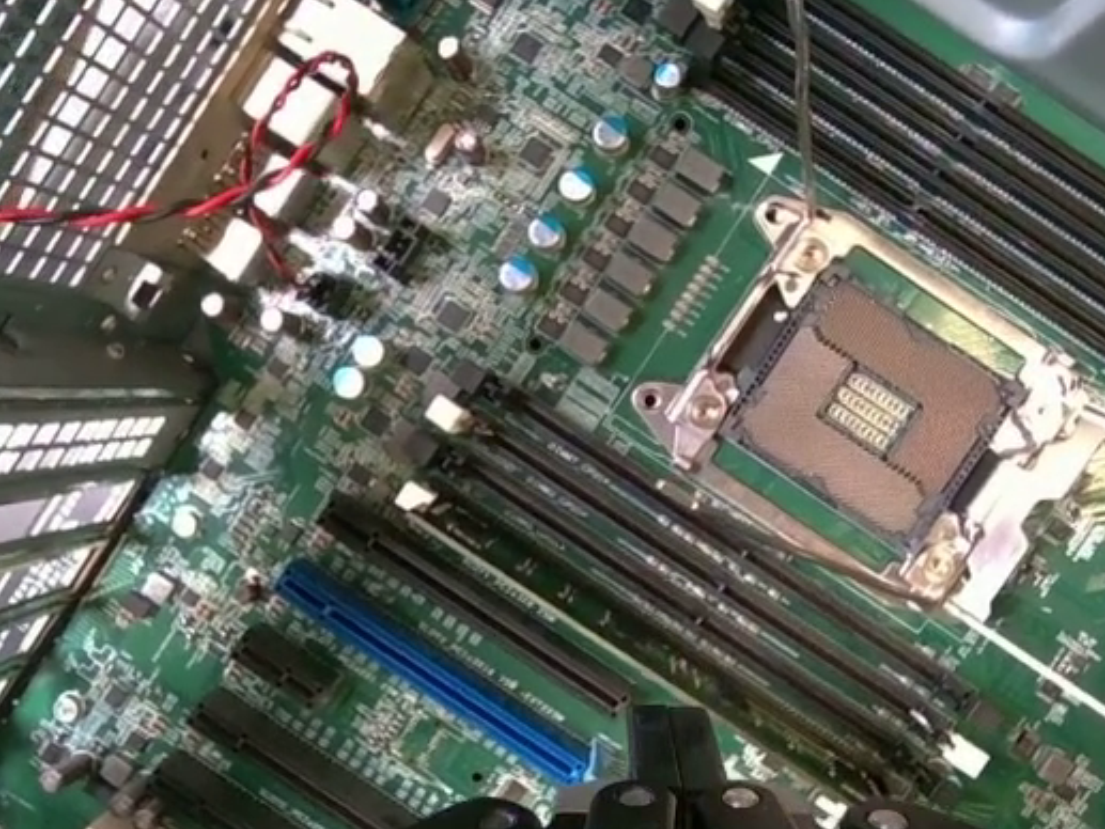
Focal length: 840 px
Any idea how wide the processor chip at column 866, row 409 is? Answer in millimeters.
In reality, the processor chip at column 866, row 409 is 58 mm wide.
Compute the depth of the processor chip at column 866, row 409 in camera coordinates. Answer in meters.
The processor chip at column 866, row 409 has a depth from the camera of 0.213 m.
